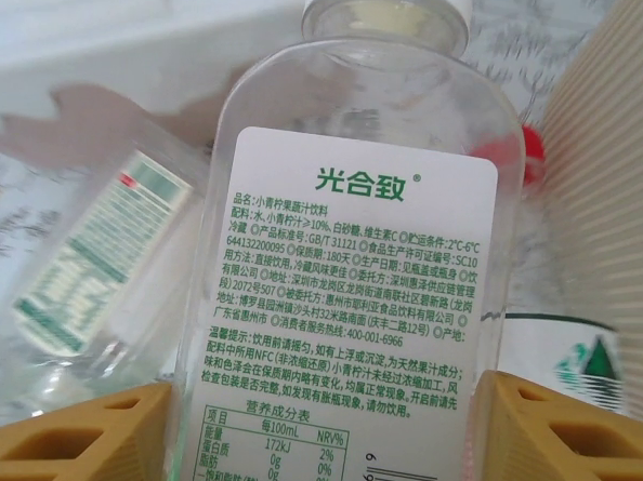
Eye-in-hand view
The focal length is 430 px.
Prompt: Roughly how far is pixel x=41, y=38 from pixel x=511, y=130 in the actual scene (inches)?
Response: 6 in.

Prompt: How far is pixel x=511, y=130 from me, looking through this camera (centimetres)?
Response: 9 cm.

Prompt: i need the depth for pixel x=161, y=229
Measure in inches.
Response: 6 in.

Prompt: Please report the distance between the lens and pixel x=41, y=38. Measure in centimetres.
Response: 13 cm.

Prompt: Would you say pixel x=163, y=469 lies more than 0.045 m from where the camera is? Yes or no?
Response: Yes.

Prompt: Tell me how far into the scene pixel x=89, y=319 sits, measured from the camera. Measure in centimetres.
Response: 15 cm.

